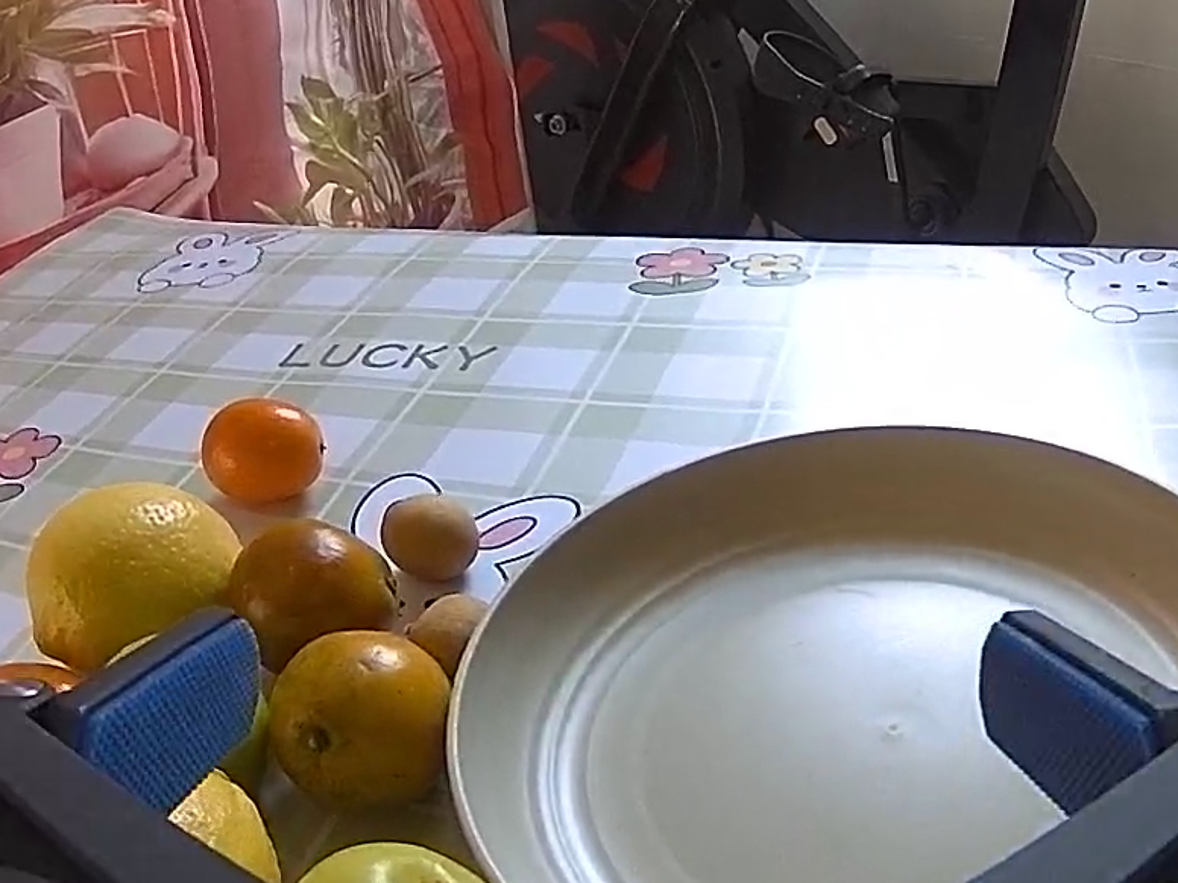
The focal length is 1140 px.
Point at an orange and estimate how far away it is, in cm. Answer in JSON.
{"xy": [261, 452], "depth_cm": 35.0}
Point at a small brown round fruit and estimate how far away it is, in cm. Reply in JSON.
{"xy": [431, 534], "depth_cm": 31.1}
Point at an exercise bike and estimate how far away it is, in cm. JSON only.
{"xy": [683, 82], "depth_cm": 122.3}
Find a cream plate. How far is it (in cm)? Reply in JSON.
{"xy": [717, 700], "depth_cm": 26.1}
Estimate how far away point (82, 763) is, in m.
0.074
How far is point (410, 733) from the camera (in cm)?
23.3
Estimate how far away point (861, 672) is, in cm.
26.3
